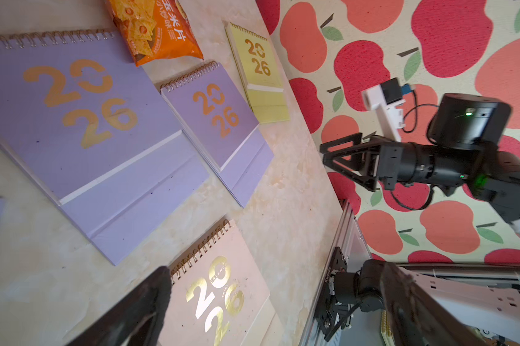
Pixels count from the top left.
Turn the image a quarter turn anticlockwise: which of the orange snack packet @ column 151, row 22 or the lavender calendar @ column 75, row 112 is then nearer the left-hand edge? The orange snack packet
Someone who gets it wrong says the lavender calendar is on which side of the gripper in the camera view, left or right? Right
